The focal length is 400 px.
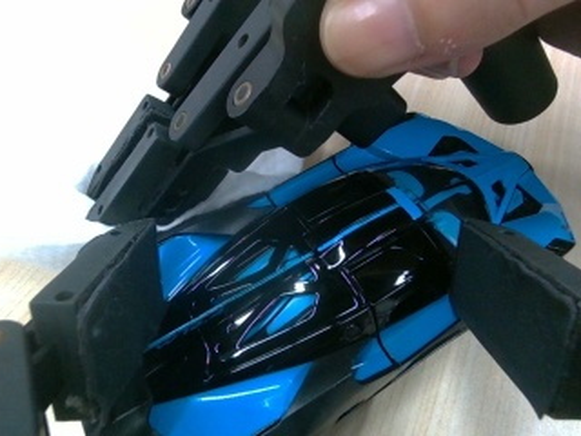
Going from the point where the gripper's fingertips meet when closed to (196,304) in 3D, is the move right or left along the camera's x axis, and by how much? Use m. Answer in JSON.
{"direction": "left", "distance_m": 0.023}

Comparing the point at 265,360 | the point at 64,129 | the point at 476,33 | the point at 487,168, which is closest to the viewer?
the point at 476,33

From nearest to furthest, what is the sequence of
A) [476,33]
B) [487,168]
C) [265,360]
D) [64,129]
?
[476,33] < [265,360] < [487,168] < [64,129]

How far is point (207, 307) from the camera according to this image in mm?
83

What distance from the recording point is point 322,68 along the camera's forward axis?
77mm

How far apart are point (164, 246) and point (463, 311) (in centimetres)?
6.8

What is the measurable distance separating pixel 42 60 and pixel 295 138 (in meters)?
0.17

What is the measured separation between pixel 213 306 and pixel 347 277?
0.097ft

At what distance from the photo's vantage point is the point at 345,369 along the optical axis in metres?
0.09

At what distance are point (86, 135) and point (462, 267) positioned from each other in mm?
154

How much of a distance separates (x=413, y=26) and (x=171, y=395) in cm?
7.8

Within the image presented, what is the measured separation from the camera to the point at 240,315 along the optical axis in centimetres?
8.2

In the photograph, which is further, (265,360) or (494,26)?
(265,360)

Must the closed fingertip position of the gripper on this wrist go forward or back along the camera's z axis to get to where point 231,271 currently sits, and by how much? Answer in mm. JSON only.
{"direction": "back", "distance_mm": 27}

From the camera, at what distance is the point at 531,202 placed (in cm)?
10.8

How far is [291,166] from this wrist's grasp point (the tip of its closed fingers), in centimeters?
3.8

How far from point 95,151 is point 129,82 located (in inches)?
1.76

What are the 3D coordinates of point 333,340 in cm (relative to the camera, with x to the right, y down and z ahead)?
(1.0, 2.8, 9.1)

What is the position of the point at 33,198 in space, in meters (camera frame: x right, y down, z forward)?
(-0.098, -0.007, 0.144)

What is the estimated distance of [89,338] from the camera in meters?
0.06

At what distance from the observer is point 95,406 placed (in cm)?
6.0

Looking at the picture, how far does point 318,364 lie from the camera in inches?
3.50

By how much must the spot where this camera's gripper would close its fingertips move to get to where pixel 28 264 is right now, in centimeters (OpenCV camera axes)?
(-9.4, 0.8, 1.6)

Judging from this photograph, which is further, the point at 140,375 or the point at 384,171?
the point at 384,171

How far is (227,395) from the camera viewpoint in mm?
85

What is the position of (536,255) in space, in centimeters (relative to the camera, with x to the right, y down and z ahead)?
(4.5, 0.7, 7.4)

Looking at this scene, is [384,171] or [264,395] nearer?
[264,395]
